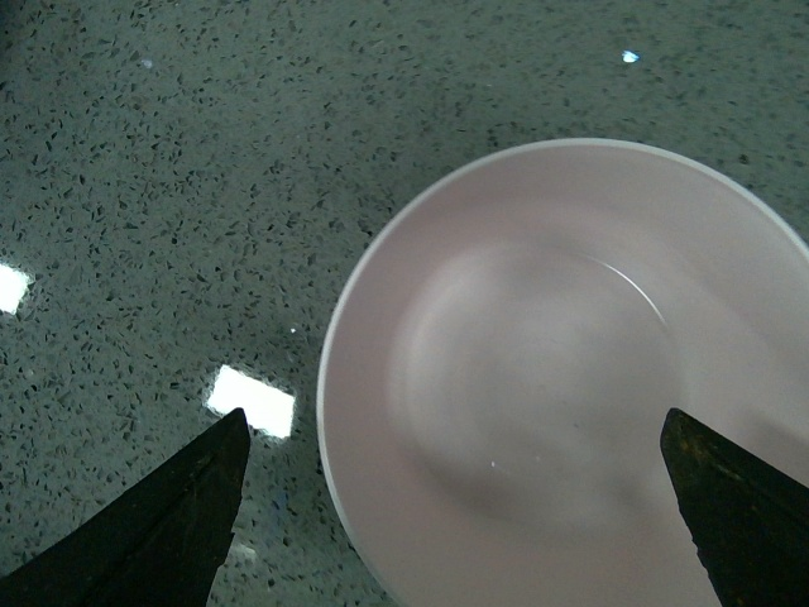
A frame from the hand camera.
Q1. what depth is the plate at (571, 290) at
Report lengths in cm.
A1. 15.1 centimetres

Q2. The plate left of the gripper?
A2. nope

